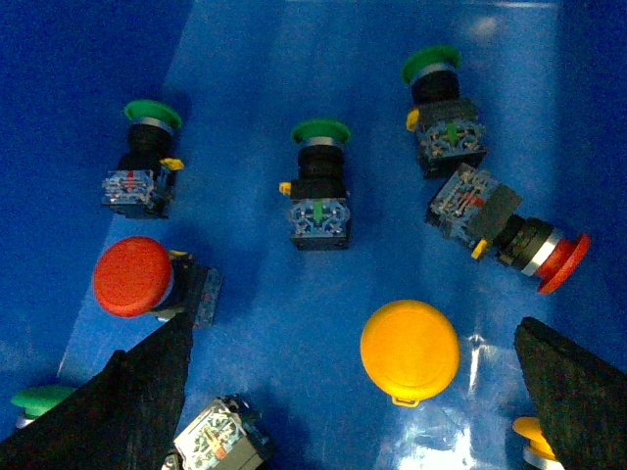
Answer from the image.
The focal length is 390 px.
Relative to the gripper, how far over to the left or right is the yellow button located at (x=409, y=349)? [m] 0.027 meters to the right.
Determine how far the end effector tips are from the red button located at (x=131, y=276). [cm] 11.4 centimeters.
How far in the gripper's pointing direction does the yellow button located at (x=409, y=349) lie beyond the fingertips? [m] 0.026 meters ahead.
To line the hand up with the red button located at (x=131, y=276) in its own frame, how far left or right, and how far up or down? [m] It's 0.089 meters to the left and 0.031 meters down in the gripper's frame.
